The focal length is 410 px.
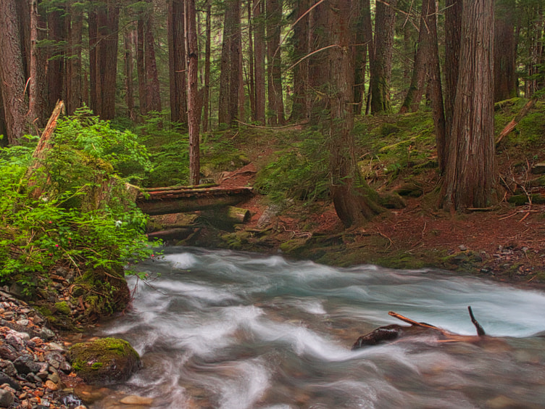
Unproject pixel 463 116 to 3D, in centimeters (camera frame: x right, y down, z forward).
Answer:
(385, -178, 827)

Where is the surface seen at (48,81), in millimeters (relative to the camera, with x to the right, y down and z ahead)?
(-8870, -4857, 15953)

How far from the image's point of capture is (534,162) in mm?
8787

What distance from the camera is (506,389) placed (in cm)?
400

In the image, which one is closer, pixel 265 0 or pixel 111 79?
pixel 111 79

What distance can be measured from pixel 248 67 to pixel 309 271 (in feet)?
92.6

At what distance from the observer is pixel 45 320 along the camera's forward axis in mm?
4390

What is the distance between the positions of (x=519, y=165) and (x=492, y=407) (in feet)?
22.3

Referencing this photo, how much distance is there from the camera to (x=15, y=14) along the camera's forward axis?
11.9 metres

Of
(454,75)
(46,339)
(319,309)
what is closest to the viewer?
(46,339)

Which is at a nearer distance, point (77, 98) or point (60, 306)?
point (60, 306)

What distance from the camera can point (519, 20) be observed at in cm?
1172

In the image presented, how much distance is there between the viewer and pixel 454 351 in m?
4.70

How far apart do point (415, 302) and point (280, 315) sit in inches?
93.1

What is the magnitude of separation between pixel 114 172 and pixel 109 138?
908 mm

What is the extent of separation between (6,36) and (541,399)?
14669 mm

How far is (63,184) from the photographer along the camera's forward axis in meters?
5.41

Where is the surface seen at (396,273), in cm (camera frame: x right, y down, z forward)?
(249, 137, 819)

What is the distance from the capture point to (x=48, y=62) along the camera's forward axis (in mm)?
15775

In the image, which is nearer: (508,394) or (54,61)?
(508,394)

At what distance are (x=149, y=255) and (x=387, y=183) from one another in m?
7.30

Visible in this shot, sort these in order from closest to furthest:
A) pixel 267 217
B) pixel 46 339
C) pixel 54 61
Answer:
pixel 46 339 < pixel 267 217 < pixel 54 61

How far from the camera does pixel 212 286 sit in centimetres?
840
